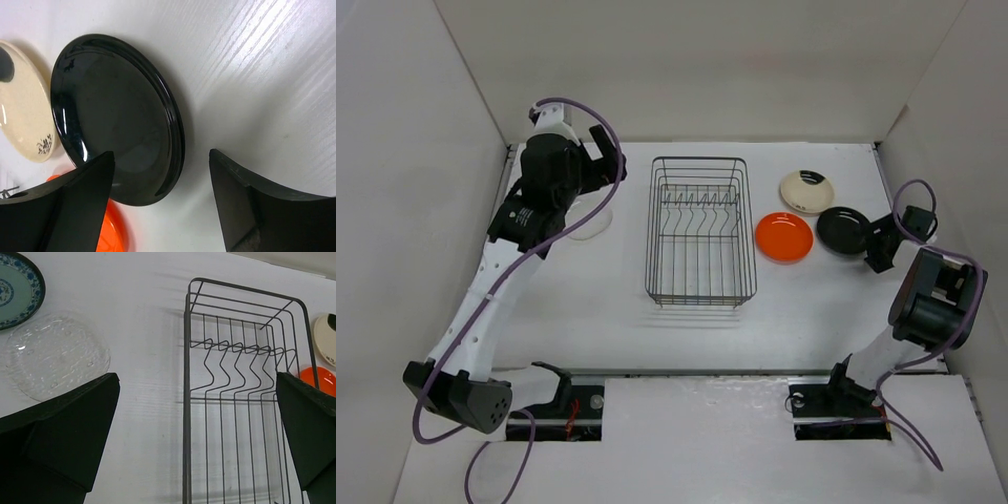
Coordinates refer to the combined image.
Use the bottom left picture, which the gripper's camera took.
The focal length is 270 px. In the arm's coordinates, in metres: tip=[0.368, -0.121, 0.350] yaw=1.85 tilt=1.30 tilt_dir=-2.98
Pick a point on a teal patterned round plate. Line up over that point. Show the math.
Teal patterned round plate: at (4, 287)
Spot straight below the gripper: (125, 429)
Offset right in the image ≈ -0.217 m
Offset up in the image ≈ 0.214 m
Image right, in the arm's axes = (cos(yaw), sin(yaw)) = (cos(1.85), sin(1.85)) = (-0.276, 0.961)
Image up, in the arm's axes = (-sin(yaw), cos(yaw)) = (-0.961, -0.276)
Move = offset right × image right + offset up × image up = -0.217 × (-0.276, 0.961) + 0.214 × (-0.961, -0.276) = (-0.146, -0.268) m
New position = tip + move = (0.368, -0.121) + (-0.146, -0.268) = (0.222, -0.389) m
Distance to move = √((-0.146)² + (-0.268)²) = 0.305 m
Lined up already (within 0.02 m)? 0.305 ≥ 0.02, so no
